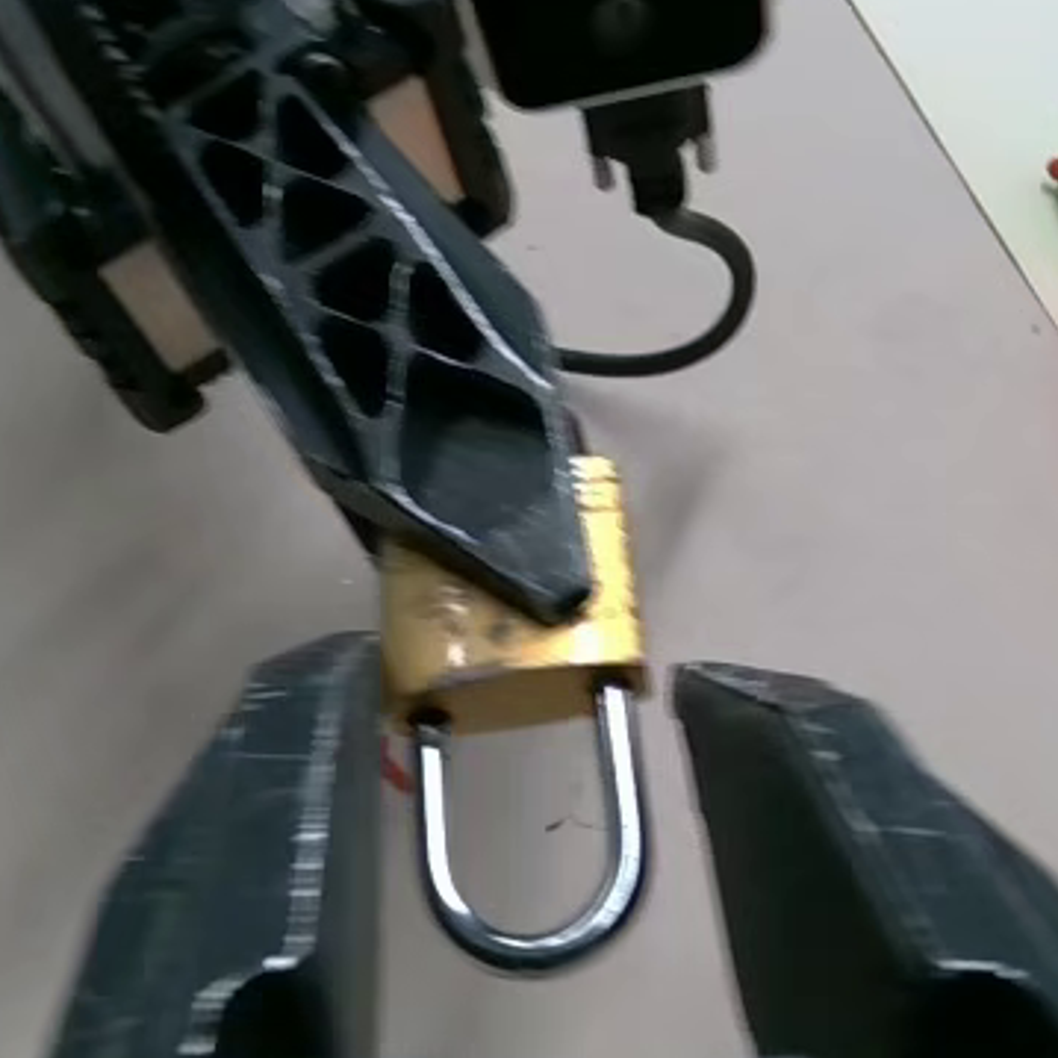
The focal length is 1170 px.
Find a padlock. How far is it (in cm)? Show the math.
Pixel: (470, 664)
Opposite edges: (410, 736), (632, 704)
Apparent size = √((632 − 410)² + (736 − 704)²) = 224 px
Physical size ≈ 2.1 cm
Depth = focal length × physical size ÷ apparent size = 1170 × 2.1 ÷ 224 = 11.0 cm
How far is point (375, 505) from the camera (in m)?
0.11
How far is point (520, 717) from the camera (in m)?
0.11
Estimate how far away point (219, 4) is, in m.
0.14
